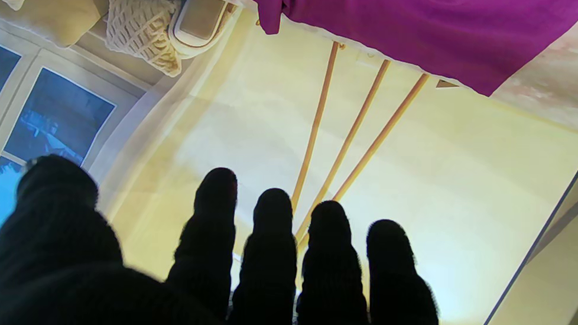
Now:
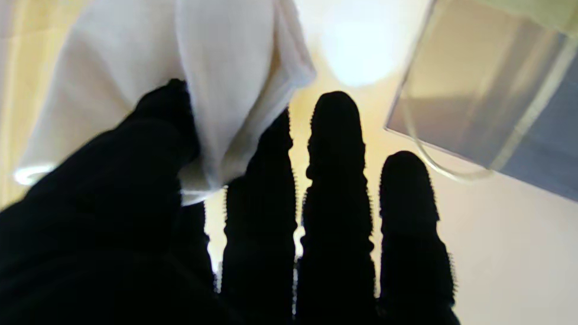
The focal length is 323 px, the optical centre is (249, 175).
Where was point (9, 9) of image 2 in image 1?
[127, 168]
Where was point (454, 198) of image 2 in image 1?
out of view
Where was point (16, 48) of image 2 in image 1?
[121, 199]
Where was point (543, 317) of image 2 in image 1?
out of view
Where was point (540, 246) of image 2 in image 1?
out of view
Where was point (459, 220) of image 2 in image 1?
out of view
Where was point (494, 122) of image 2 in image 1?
out of view
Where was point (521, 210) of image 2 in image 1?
out of view
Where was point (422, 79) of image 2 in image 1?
out of view
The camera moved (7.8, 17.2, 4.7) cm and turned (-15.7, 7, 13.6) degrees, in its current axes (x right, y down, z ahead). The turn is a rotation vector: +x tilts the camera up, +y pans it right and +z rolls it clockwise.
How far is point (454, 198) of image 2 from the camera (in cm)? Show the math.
Match in image 1: out of view, so can't triangulate
Depth by eye ≈ 52.0 cm
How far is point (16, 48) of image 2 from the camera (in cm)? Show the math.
Match in image 1: (121, 199)
Lens distortion: small
Without the rotation = (121, 199) rotated by (15.7, -7, -13.6) degrees = (71, 146)
Shift in y = 146 - 48 = 98 px
Pixels from centre = 146 - 175 = -29 px
Depth = (focal length * move down - pixels from centre * move ahead) / shift = (323 * 17.2 - (-29) * 4.7) / 98 = (5555.6 - (-136.3)) / 98 = 5691.9 / 98 = 58.1 cm
